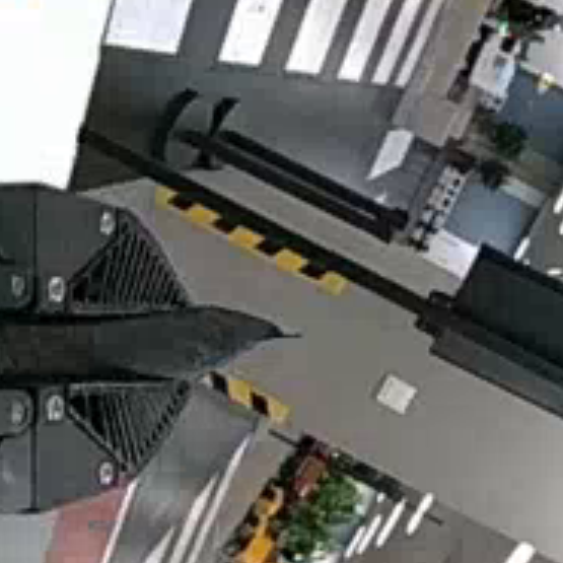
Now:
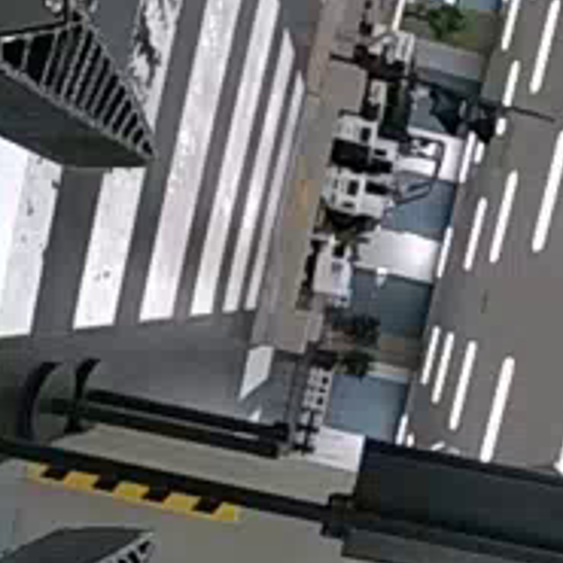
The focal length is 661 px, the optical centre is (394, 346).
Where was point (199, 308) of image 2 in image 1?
[347, 72]
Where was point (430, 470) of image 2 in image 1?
[541, 293]
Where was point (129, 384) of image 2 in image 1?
[263, 135]
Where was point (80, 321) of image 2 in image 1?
[226, 54]
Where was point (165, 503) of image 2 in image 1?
[275, 258]
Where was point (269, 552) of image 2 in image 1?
[361, 330]
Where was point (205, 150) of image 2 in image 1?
out of view
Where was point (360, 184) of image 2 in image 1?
out of view
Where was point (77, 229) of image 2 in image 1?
out of view
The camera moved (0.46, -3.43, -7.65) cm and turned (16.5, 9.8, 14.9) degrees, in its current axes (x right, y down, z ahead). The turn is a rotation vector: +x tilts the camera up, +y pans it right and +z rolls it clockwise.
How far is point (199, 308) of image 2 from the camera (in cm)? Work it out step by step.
In image 1: (347, 72)
Lens distortion: small
Without the rotation = (347, 72) rotated by (-16.5, -9.8, -14.9) degrees = (195, 304)
Shift in x = 195 − 199 = -4 px, too small to triangulate
Depth ≈ 420.8 cm
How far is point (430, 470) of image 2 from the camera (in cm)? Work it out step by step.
In image 1: (541, 293)
Lens distortion: small
Without the rotation = (541, 293) rotated by (-16.5, -9.8, -14.9) degrees = (434, 461)
Shift in y = 461 − 470 = -9 px, too small to triangulate
Depth ≈ 179.2 cm
